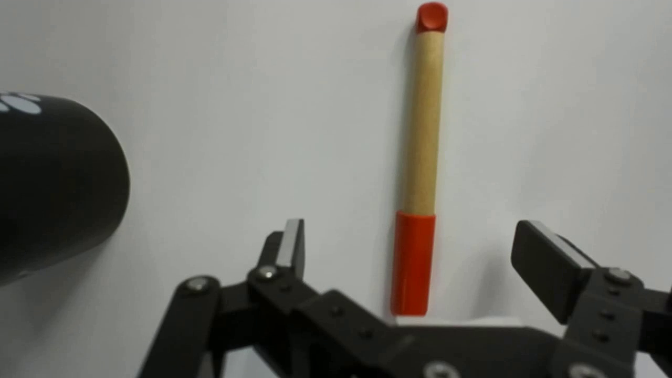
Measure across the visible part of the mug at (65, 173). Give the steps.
Actual span ≈ 8.0 cm
Edges: (65, 98), (65, 259)
Span in the image = 259 - 98 = 161 px
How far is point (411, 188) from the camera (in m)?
0.17
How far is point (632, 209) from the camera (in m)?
0.17
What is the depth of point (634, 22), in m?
0.16
